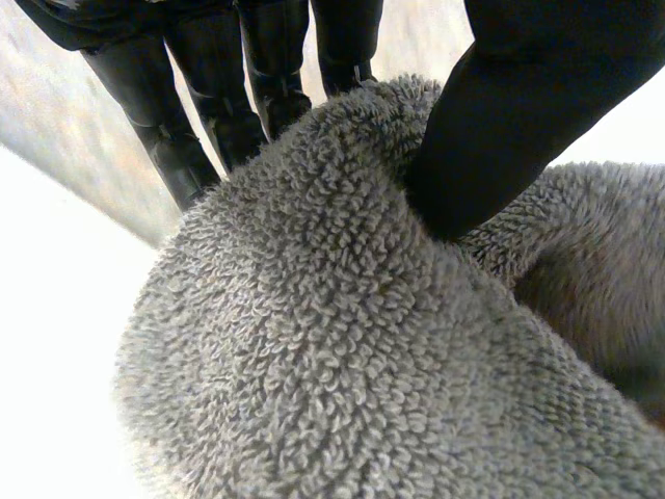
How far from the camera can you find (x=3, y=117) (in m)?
0.497
